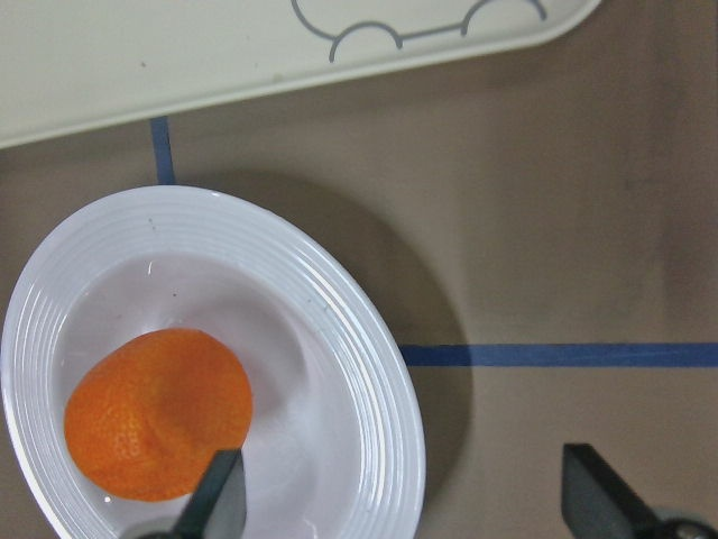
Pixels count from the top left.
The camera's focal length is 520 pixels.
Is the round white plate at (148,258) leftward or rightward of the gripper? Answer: left
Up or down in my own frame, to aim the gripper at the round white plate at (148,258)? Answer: up
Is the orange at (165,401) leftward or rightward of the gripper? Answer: left
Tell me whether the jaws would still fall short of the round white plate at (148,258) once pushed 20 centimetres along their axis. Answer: no
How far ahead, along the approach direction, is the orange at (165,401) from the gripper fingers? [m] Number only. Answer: 0.043
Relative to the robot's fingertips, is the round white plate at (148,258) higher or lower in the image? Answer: higher
